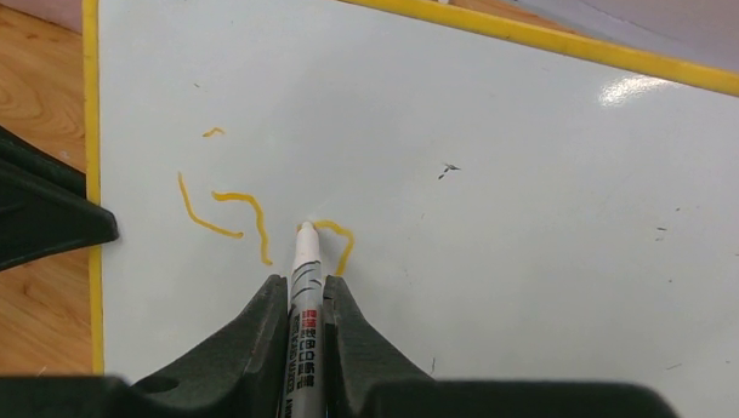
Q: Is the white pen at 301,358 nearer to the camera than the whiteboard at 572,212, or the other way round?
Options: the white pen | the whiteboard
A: the white pen
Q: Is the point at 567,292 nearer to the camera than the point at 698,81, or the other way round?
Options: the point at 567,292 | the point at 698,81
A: the point at 698,81
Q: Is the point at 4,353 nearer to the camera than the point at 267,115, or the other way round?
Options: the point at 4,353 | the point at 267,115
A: the point at 267,115
